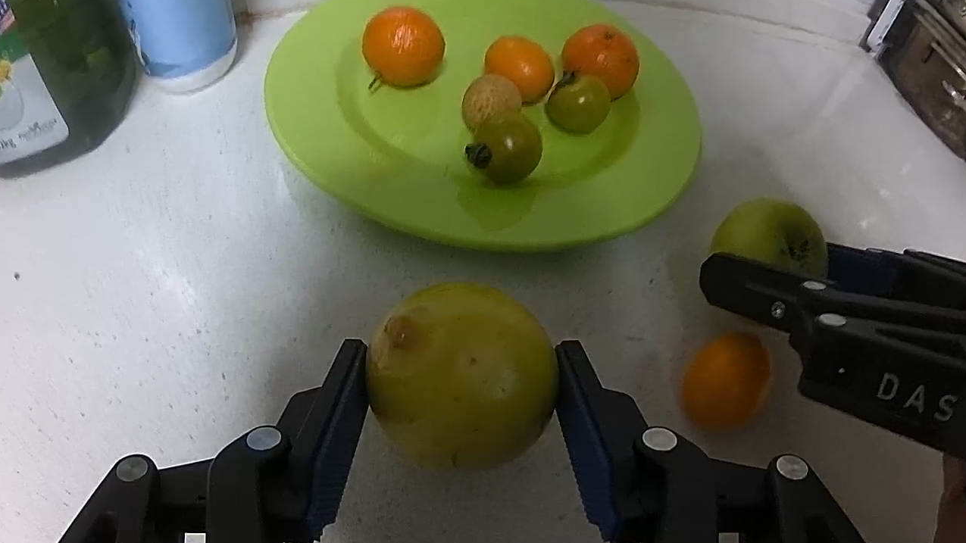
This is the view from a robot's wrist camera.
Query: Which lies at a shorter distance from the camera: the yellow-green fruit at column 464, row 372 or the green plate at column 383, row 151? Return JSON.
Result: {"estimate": "yellow-green fruit"}
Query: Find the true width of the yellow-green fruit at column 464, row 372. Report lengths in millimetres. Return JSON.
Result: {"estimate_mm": 44}
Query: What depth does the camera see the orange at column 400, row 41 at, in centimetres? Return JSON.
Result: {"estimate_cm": 20.0}
